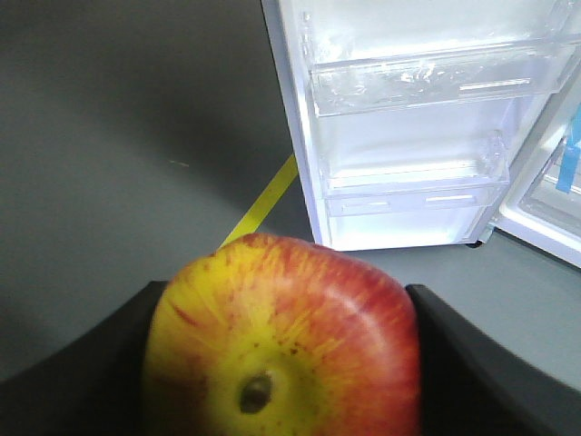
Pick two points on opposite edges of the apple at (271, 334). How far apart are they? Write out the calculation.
Actual span: about 5.9 cm
Edges: (149, 334), (417, 334)
Span in pixels = 417 - 149 = 268 px
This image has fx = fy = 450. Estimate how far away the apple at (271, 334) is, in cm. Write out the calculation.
Depth = focal length * actual span / span in pixels = 450 * 5.9 / 268 = 9.9 cm
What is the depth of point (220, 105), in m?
1.47
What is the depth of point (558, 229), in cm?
103.1
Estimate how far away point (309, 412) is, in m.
0.09
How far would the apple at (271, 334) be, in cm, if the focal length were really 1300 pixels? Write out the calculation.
Depth = focal length * actual span / span in pixels = 1300 * 5.9 / 268 = 28.6 cm
